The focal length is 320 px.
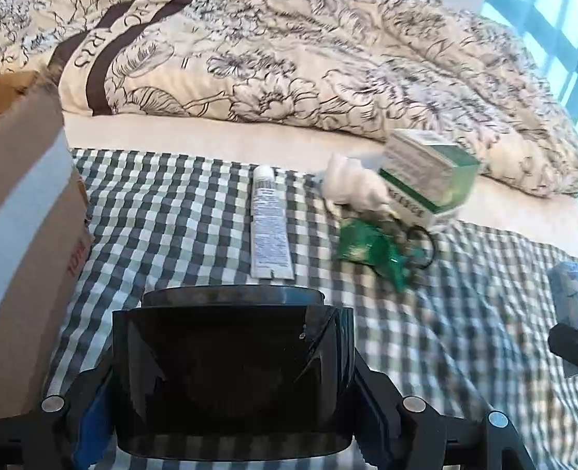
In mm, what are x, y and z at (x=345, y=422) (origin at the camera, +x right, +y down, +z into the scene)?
(18, 53, 80)

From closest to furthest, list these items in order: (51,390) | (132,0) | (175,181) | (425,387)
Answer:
(51,390), (425,387), (175,181), (132,0)

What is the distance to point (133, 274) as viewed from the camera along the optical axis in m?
0.216

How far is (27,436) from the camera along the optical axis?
44 millimetres

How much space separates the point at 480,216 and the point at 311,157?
0.749 feet

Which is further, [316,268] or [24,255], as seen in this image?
[316,268]

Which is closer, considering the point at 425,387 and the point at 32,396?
the point at 32,396

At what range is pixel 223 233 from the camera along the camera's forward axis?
25.8cm

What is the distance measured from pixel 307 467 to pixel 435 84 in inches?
20.91

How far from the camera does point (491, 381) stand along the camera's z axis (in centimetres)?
20.7

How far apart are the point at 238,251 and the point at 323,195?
102mm

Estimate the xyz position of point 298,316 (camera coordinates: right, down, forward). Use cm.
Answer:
(0.3, 2.1, 8.3)

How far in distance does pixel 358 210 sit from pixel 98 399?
0.268 m

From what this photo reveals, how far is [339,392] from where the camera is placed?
81mm

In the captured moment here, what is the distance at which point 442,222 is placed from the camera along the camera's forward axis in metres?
0.290

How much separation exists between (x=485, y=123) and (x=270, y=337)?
0.492 meters

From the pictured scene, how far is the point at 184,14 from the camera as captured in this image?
0.482m

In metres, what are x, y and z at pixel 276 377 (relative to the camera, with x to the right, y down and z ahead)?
(-0.002, 0.037, 0.078)

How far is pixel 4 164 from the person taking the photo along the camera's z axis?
0.096m

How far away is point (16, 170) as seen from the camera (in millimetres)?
106

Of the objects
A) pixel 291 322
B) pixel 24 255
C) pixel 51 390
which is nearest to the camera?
pixel 291 322

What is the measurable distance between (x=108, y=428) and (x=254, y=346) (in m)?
0.049

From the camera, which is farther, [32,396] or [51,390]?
[51,390]
